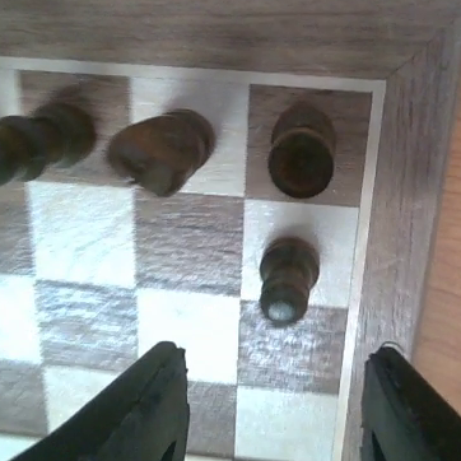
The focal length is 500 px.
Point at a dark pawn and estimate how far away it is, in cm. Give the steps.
Position in the image: (159, 152)
Edge pixels: (138, 123), (190, 175)
Apparent size = √((190 − 138)² + (175 − 123)²) = 74 px
Physical size ≈ 1.5 cm
Distance from the camera = focal length × physical size ÷ apparent size = 500 × 1.5 ÷ 74 = 10.1 cm
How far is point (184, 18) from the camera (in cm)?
12.2
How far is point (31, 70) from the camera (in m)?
0.129
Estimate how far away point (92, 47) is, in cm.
12.6
